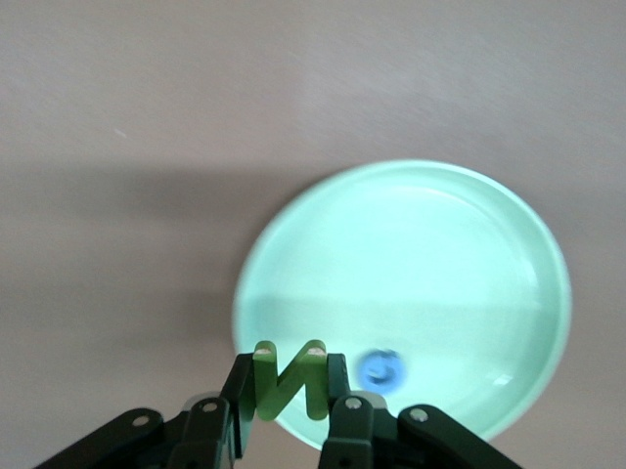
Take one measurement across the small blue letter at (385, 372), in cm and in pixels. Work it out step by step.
Physical span ≈ 3.2 cm
Edge pixels: (357, 372), (405, 372)
Span in pixels = 405 - 357 = 48 px
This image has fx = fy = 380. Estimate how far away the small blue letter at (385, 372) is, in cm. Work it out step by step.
Depth = focal length * physical span / span in pixels = 380 * 3.2 / 48 = 25.3 cm
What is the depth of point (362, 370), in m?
0.25
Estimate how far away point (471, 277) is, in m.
0.24
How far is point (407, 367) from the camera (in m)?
0.25
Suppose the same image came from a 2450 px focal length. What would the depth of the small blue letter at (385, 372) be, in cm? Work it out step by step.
Depth = focal length * physical span / span in pixels = 2450 * 3.2 / 48 = 163.3 cm
